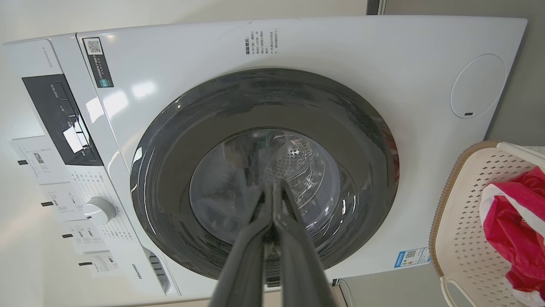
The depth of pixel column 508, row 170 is fourteen inches.
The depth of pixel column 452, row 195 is fifteen inches.
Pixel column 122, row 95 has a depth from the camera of thirteen inches.
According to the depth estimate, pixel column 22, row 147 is sixteen inches from the camera.
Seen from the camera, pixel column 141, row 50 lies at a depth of twelve inches.
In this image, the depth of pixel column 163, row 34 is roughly twelve inches.
